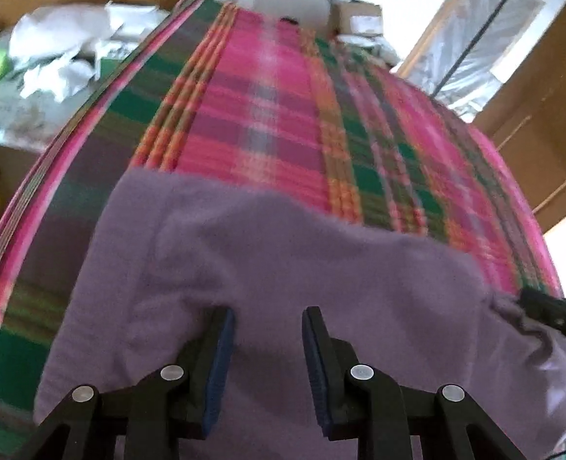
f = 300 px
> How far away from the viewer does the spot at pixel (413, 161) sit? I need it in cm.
About 33.0 cm.
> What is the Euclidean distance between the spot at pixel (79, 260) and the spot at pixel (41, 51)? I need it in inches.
About 19.5 in.
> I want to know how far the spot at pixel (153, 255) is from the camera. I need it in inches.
About 4.7 in.
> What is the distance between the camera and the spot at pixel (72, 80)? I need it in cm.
About 33.4 cm.
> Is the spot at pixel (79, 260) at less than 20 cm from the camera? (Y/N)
Y.
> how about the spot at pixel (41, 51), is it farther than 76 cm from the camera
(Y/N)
N.
